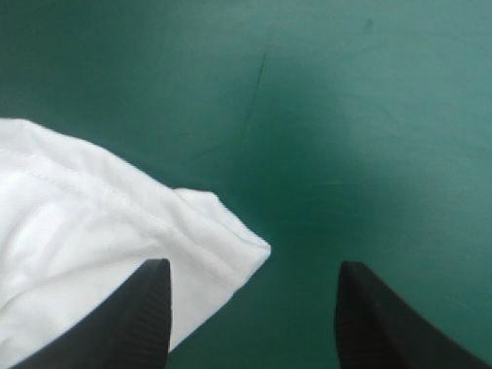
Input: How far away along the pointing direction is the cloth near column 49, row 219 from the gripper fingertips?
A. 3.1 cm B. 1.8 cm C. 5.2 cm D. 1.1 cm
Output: C
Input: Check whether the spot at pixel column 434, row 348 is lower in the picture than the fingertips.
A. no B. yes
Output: B
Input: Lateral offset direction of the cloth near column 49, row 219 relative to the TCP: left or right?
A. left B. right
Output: A
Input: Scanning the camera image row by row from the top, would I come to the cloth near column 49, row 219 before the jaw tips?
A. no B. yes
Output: B
